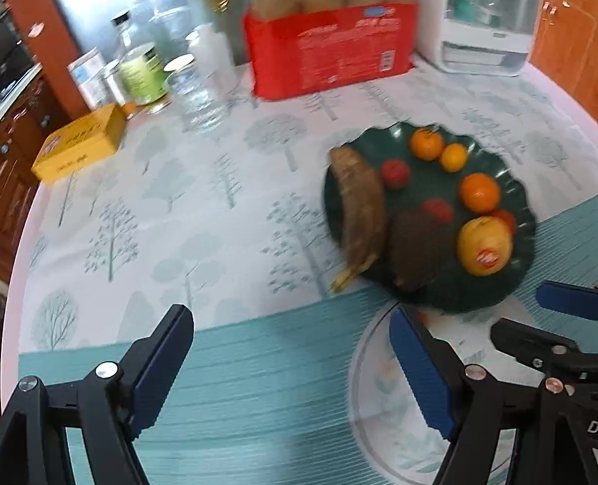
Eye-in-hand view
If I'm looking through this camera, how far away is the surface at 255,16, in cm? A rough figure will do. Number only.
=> 30
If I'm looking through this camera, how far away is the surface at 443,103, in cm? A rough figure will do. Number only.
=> 41
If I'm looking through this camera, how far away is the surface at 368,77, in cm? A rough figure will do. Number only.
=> 44
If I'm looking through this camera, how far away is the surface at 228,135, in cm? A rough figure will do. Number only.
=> 41
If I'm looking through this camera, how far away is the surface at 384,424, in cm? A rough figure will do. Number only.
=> 21
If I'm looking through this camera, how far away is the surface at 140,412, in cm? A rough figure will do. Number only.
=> 6
